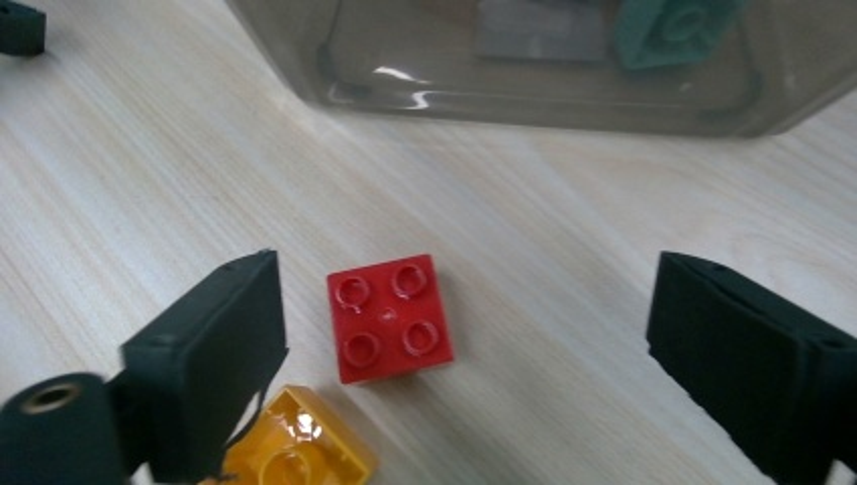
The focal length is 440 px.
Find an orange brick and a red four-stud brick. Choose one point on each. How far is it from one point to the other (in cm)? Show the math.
Orange brick: at (294, 451), depth ≈ 11.3 cm
Red four-stud brick: at (391, 316), depth ≈ 12.4 cm
Difference in the image plane ≈ 4.1 cm
Depth difference = 12.4 − 11.3 = 1.1 cm
Total distance = √(difference in the image plane² + depth difference²) = √(4.1² + 1.1²) = 4.2 cm
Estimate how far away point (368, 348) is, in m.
0.121
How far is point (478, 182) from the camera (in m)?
0.160
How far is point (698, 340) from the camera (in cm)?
7.9
